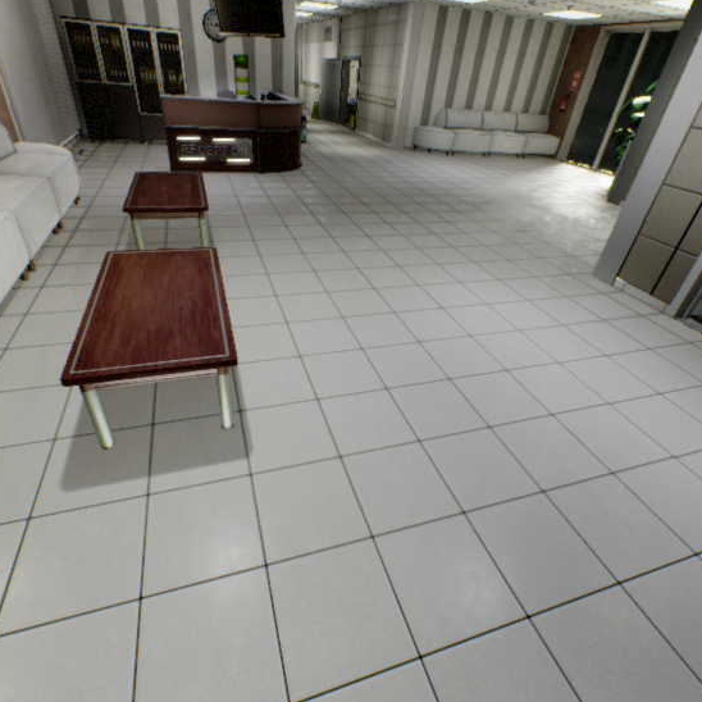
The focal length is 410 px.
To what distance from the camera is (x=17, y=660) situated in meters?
1.42

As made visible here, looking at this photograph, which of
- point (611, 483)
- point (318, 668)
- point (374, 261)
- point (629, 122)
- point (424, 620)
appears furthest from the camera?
point (629, 122)

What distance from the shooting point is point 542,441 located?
8.46 feet

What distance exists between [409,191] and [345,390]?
19.9 feet

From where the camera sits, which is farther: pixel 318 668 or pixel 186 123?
pixel 186 123

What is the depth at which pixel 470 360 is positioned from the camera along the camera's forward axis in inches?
128

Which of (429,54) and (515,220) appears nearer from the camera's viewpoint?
(515,220)

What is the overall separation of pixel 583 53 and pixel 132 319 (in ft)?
47.4

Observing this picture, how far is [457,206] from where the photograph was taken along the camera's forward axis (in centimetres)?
714

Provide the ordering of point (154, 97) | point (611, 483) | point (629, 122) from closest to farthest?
point (611, 483), point (154, 97), point (629, 122)

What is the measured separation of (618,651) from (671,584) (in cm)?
49

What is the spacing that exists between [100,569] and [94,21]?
34.6ft

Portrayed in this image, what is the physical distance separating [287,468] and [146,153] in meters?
9.06

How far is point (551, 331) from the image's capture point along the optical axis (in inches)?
148

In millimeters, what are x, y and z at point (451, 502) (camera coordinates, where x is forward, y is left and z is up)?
(2141, -521, -788)

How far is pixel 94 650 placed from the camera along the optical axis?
1.47m

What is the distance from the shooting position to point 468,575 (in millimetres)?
1833

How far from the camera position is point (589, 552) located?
198cm

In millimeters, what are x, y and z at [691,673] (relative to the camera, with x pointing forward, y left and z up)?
(1608, -1308, -1240)

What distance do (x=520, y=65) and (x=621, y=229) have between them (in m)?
10.1

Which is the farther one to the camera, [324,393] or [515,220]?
[515,220]

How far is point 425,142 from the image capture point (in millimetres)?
11542

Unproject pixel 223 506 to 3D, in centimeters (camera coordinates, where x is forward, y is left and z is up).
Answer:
(200, 63, -76)
